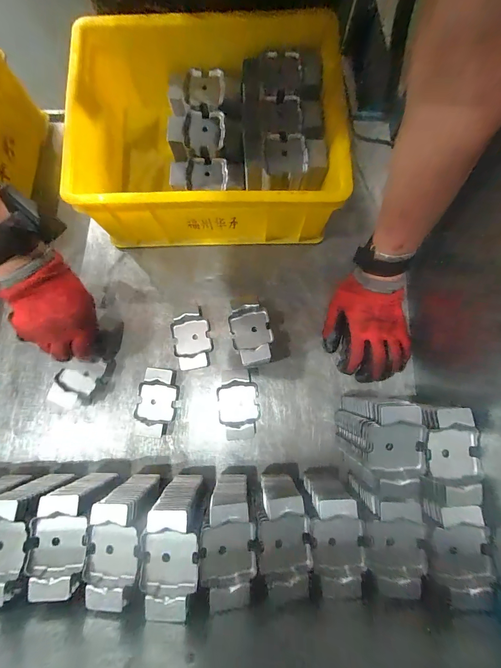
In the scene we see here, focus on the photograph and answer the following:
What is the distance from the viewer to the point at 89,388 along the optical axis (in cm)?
41.7

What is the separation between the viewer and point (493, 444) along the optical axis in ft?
0.98

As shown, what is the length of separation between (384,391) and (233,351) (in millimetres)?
225

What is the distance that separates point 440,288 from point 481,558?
0.951 ft

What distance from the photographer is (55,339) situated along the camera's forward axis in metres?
0.36

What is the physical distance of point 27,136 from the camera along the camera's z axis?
473 millimetres

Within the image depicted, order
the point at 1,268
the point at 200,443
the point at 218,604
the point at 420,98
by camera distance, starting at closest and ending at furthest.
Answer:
the point at 420,98, the point at 218,604, the point at 1,268, the point at 200,443

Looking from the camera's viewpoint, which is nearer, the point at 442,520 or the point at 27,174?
the point at 442,520

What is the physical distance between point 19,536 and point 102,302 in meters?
0.29

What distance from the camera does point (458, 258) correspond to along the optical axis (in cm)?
36.0

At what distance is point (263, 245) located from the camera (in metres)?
0.49

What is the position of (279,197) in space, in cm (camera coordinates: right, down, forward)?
(3.4, -15.7, 36.0)

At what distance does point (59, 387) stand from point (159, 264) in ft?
0.72

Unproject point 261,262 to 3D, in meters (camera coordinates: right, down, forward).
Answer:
(0.016, -0.109, 0.481)

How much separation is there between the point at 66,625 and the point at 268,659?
0.613ft

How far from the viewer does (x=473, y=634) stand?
10.85 inches

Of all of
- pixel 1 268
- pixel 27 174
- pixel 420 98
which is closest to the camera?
pixel 420 98

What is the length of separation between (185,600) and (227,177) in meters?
0.49

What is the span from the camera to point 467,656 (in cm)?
27.0

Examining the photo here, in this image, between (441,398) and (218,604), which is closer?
(218,604)

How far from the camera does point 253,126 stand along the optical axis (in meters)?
0.42

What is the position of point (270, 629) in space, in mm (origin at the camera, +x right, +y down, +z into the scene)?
(19, 278, 295)
